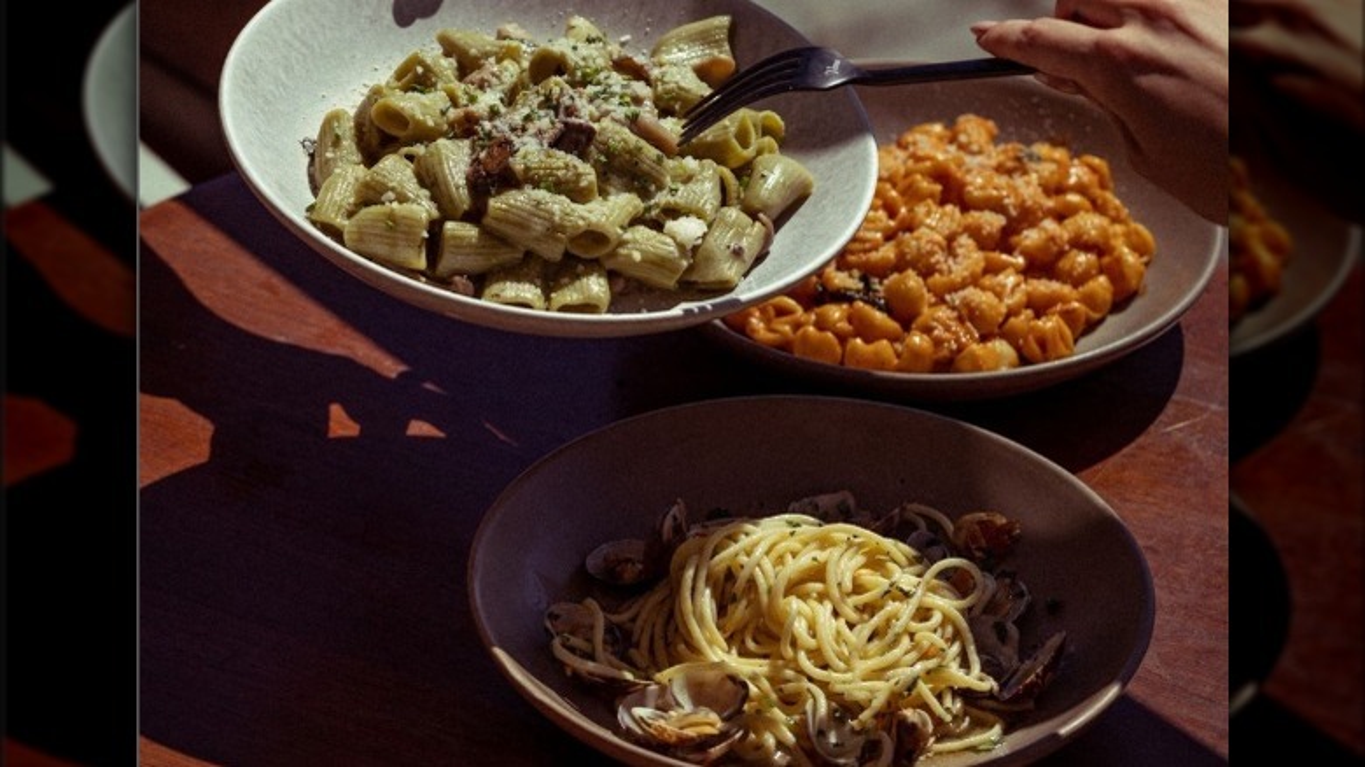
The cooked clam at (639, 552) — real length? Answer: 38 millimeters
